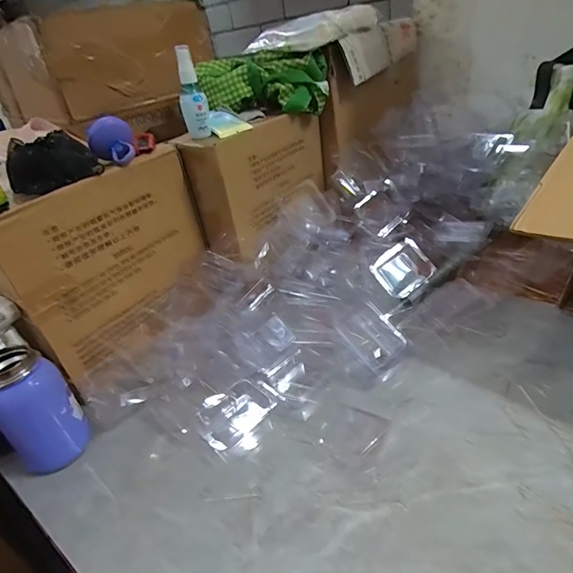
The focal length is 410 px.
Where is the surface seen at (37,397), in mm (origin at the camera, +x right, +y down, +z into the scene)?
(-267, 119, 434)

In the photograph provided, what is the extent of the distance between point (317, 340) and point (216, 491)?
0.740ft

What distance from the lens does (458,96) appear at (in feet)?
3.049

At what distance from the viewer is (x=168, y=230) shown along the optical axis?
61.7 centimetres

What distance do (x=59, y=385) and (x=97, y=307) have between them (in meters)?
0.124

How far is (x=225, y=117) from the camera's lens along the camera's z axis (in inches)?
25.86

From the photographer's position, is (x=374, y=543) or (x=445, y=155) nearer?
(x=374, y=543)

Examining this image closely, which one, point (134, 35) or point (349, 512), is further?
point (134, 35)

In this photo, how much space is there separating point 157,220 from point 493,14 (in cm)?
79.1

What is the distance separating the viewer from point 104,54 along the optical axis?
694 mm

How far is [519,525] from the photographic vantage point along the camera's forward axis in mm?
350

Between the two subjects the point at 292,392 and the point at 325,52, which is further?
the point at 325,52

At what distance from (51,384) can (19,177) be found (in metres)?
0.254

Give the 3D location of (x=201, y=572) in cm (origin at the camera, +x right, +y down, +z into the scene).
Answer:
(-7.5, 25.2, 35.7)

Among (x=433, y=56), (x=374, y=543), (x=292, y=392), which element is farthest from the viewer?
(x=433, y=56)

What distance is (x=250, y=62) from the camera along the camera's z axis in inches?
27.04

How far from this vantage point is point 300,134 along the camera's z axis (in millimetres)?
726

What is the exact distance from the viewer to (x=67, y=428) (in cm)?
46.6

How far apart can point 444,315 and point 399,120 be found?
40.4 cm

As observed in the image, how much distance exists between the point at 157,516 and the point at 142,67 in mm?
742

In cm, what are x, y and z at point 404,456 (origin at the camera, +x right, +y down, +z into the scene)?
(12.1, 17.5, 41.8)

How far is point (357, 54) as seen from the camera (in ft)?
2.372

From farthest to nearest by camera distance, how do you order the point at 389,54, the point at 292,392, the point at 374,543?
the point at 389,54
the point at 292,392
the point at 374,543
